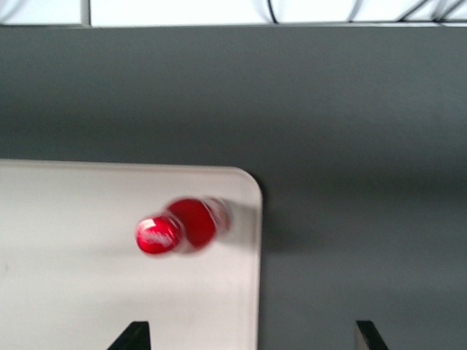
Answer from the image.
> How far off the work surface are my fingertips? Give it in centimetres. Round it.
approximately 25cm
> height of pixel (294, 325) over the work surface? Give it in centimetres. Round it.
approximately 0cm
